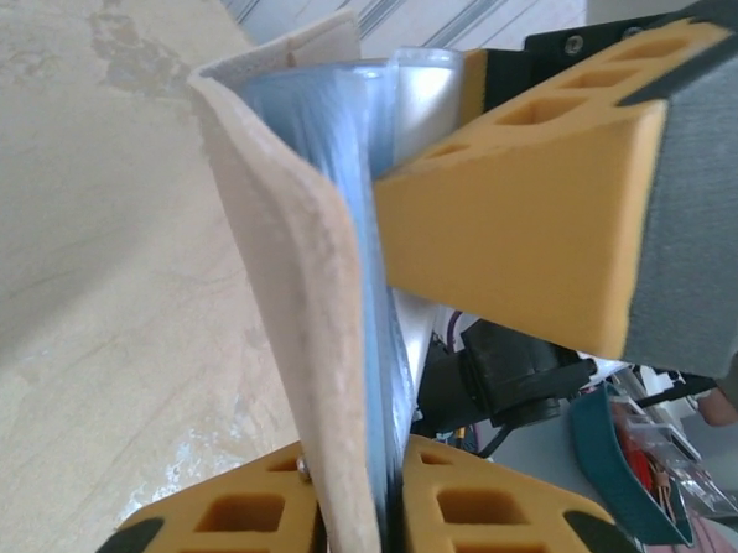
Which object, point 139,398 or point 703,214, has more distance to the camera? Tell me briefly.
Point 139,398 is the more distant one.

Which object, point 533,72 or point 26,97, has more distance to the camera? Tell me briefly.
Point 26,97 is the more distant one.

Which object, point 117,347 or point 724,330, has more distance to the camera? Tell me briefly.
Point 117,347 is the more distant one.

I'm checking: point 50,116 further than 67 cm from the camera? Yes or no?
no

